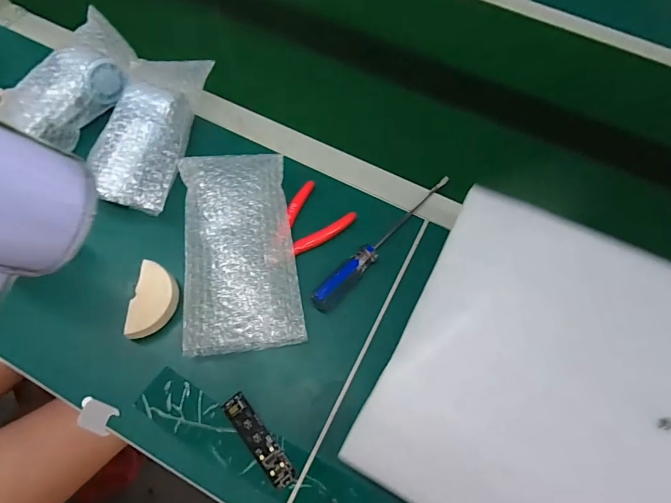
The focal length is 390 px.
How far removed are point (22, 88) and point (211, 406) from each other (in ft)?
1.41

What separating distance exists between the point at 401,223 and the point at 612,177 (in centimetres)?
63.7

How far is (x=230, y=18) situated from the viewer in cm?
103.1

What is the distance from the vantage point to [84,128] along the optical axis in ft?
1.63

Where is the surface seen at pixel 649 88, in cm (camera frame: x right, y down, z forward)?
(60.4, -31.4, 75.4)

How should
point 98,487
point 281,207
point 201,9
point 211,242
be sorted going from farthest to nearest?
point 201,9 > point 98,487 > point 281,207 > point 211,242

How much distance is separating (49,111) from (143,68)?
0.12 metres

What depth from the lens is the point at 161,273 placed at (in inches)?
15.83

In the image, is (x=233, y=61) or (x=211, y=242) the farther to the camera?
(x=233, y=61)

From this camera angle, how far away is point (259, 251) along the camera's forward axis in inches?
15.58

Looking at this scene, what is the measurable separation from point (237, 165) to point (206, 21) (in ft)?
2.70

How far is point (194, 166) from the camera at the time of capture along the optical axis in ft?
1.38

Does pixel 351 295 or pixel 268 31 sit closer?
pixel 351 295

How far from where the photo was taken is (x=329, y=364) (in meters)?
0.39

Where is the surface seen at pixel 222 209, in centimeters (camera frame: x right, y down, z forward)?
(-11.7, -4.4, 40.5)

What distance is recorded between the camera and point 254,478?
13.76 inches

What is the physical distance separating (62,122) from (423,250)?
45.1 centimetres

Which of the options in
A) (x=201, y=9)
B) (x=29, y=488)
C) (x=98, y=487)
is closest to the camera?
(x=29, y=488)

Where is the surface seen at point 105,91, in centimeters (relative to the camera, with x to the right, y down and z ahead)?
(-29.4, -20.5, 50.0)

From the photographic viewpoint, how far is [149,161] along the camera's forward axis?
441mm

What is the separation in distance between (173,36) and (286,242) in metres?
0.91

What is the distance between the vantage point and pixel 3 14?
59.6 centimetres

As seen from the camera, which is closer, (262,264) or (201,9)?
(262,264)
